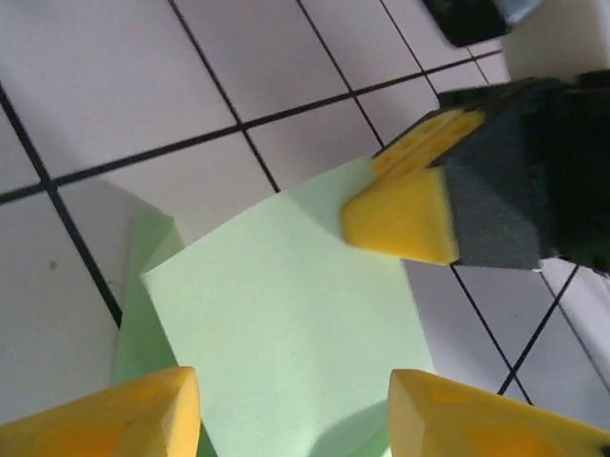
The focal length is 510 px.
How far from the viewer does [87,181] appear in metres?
0.189

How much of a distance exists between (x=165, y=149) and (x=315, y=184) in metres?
0.079

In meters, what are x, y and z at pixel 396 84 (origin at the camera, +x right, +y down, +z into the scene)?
(0.065, -0.102, 0.358)

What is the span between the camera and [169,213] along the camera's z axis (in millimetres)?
207

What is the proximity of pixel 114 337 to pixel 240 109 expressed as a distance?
0.130m

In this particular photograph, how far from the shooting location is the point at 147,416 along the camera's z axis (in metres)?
0.072

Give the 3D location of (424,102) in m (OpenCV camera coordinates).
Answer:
(0.088, -0.093, 0.374)

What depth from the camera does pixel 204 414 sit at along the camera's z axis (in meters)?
0.145

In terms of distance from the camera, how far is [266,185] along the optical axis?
24.6 centimetres

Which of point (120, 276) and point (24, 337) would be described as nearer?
point (24, 337)

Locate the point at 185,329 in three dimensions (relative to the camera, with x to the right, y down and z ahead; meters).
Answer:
(-0.034, 0.029, 0.142)

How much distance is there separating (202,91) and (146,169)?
0.186ft

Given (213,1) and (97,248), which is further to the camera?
(213,1)

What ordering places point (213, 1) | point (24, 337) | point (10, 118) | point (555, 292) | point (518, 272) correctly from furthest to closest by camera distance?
point (555, 292) → point (518, 272) → point (213, 1) → point (10, 118) → point (24, 337)

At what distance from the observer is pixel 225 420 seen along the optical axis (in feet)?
0.490

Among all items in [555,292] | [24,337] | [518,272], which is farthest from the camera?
[555,292]

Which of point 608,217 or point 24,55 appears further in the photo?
point 24,55

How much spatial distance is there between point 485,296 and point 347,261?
18.4cm

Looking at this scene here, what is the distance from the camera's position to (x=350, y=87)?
0.321 m

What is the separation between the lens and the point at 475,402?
78 mm

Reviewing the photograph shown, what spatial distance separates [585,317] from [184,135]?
0.351 meters

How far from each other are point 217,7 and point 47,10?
0.095m

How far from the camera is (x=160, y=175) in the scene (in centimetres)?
21.0
